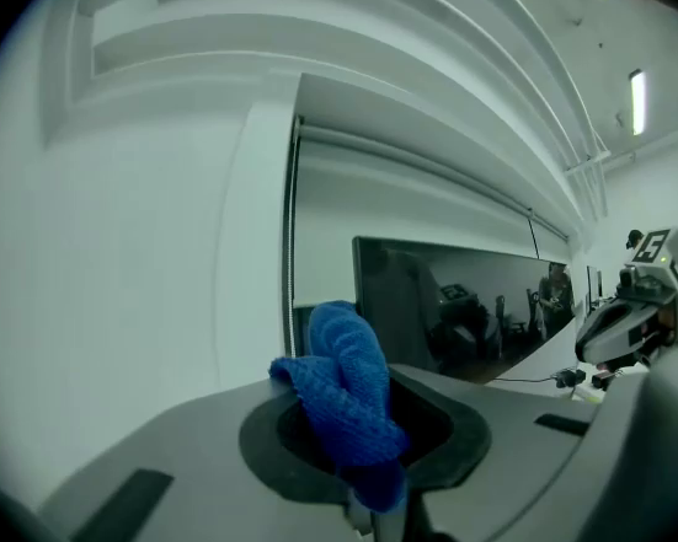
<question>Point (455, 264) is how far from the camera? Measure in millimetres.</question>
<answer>roughly 152 mm</answer>
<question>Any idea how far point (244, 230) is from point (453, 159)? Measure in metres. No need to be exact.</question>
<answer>roughly 0.93 m</answer>
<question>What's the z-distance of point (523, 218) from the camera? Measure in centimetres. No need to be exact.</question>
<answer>roughly 102 cm</answer>
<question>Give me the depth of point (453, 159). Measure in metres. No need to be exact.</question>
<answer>roughly 0.70 m</answer>
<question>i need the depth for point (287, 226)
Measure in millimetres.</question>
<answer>roughly 495 mm</answer>
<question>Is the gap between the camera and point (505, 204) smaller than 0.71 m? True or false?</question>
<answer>false</answer>
